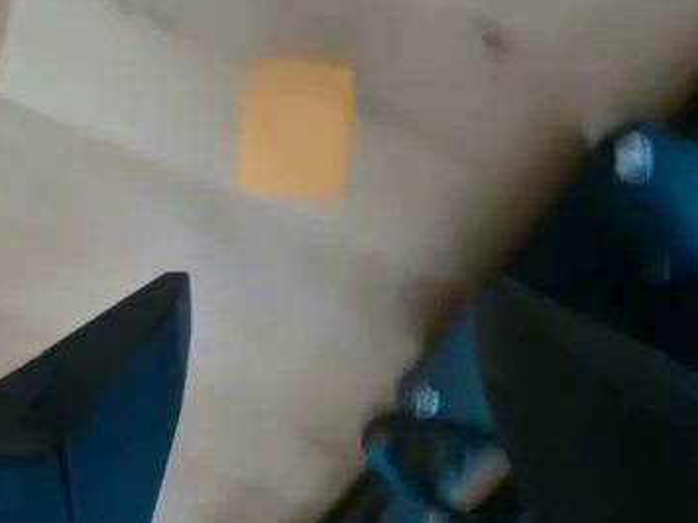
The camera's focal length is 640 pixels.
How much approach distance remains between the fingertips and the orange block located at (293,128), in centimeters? 7.2
